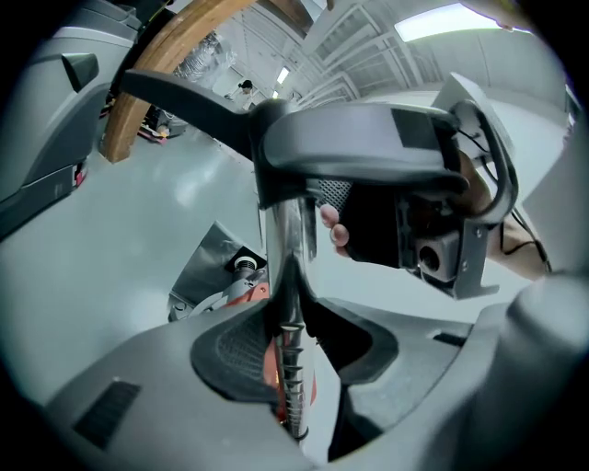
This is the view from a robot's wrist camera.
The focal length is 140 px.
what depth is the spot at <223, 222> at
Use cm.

Close to 102.1 centimeters.

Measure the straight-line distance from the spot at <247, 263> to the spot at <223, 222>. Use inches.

Estimated: 31.7 inches.

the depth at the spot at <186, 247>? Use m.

I'd estimate 0.635 meters.

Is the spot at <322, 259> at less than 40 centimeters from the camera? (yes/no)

No.

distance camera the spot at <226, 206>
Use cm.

Looks like 122.3 centimeters.

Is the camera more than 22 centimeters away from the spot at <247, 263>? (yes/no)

Yes.

